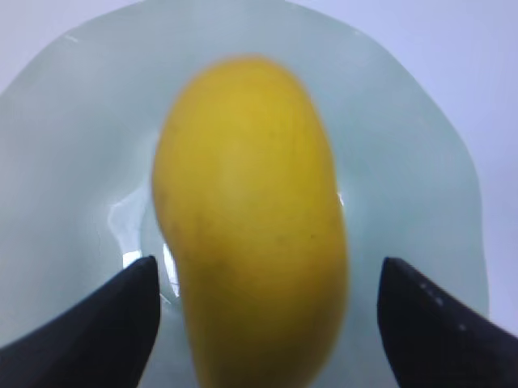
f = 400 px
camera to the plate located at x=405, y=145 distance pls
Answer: 18.0 cm
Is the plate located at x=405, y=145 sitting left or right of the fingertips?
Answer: right
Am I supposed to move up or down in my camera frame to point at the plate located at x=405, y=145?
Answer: up
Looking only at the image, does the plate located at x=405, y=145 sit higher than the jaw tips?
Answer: yes
